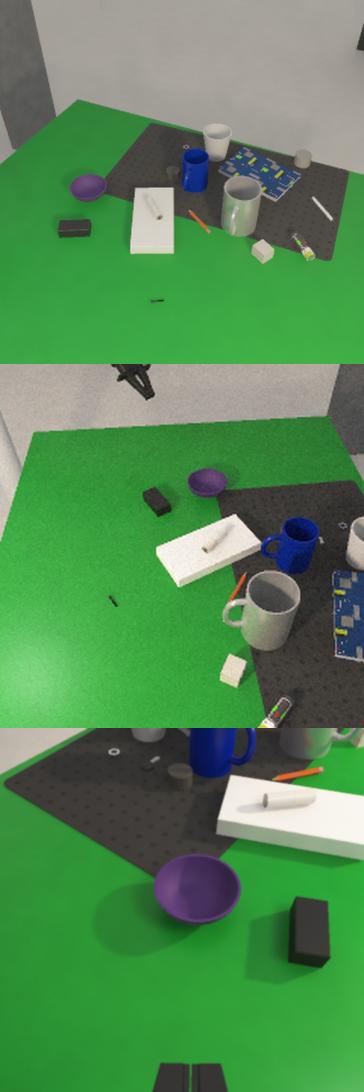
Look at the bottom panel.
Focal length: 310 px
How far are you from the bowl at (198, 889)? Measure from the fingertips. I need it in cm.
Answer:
26.5 cm.
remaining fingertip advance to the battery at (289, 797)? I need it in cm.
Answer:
Approximately 34.8 cm.
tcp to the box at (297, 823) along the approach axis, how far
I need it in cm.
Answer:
Something like 33.3 cm.
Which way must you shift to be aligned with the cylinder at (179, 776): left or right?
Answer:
The answer is left.
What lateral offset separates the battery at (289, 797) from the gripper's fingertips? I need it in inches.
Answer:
Around 4.7 in right.
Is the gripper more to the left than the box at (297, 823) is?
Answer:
Yes.
